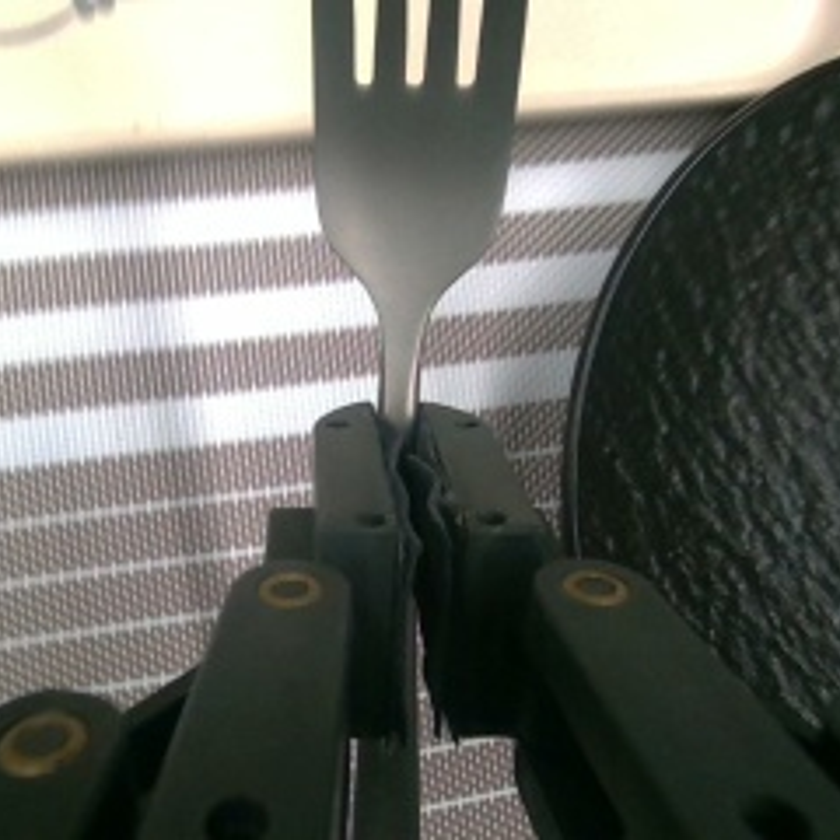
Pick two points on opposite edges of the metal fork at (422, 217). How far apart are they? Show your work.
Real size ≈ 2.2 cm
Endpoints: (323, 217), (495, 217)
Size in the image = 495 - 323 = 172 px
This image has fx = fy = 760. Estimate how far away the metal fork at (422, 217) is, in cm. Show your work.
Distance from the camera = focal length * real size / size in the image = 760 * 2.2 / 172 = 9.7 cm
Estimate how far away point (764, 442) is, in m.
0.177
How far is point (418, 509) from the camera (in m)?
0.090
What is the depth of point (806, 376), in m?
0.178
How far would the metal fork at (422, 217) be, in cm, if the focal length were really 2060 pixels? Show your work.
Distance from the camera = focal length * real size / size in the image = 2060 * 2.2 / 172 = 26.3 cm
